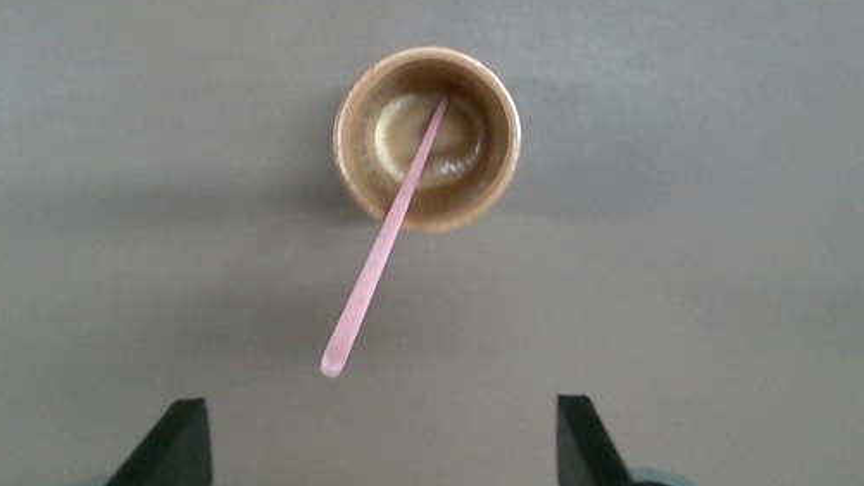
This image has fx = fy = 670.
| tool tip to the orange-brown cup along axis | 252 mm |
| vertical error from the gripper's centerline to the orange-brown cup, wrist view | 54 mm up |
